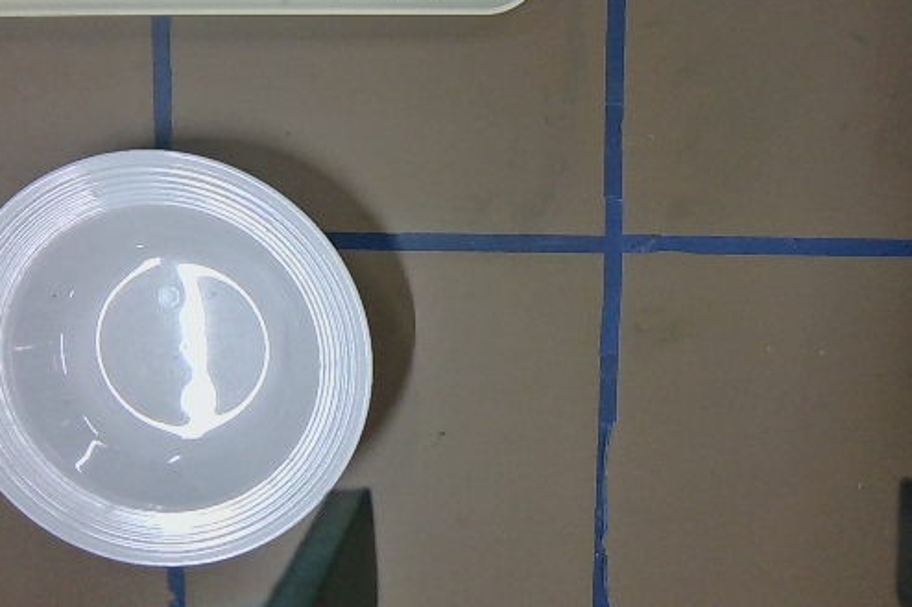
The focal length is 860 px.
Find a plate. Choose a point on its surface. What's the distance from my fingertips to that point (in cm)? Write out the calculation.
Where the fingertips would meet: at (630, 502), depth ≈ 16.0 cm
Plate: at (10, 380), depth ≈ 45.5 cm
Forward = object depth - fingertip depth = 45.5 - 16.0 = 29.5 cm
Right of the fingertips ≈ -30.8 cm
Down from the fingertips ≈ 4.2 cm
Total distance = √(forward² + right² + down²) = √(29.5² + (-30.8)² + 4.2²) = 42.9 cm
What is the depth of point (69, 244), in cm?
44.9
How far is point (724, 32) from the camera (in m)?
0.462
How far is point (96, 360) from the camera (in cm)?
47.4
